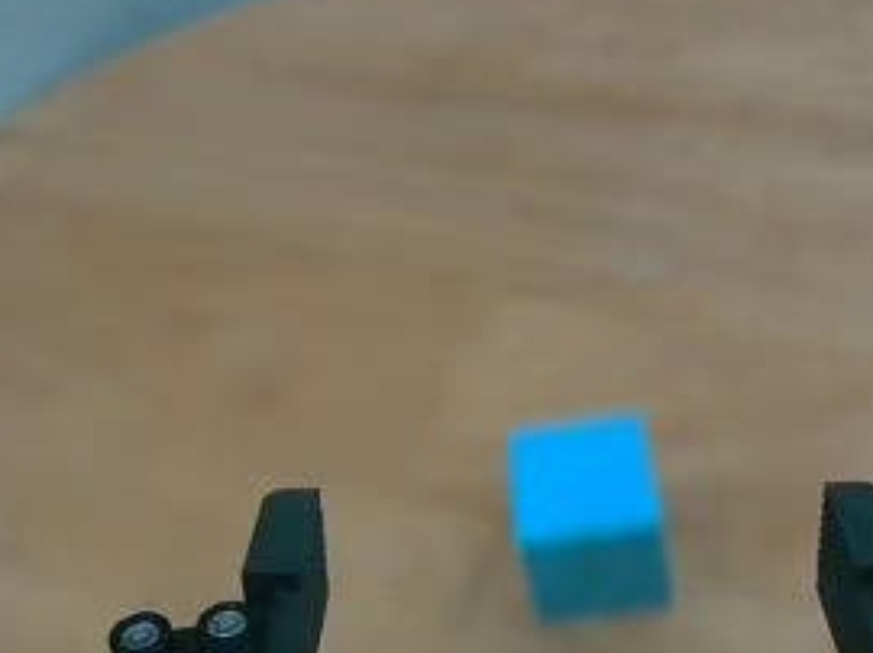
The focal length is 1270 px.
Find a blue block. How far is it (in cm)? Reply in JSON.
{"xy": [590, 518], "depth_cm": 25.8}
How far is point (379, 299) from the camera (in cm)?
36.6
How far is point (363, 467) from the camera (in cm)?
31.8
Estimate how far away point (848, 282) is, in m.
0.340
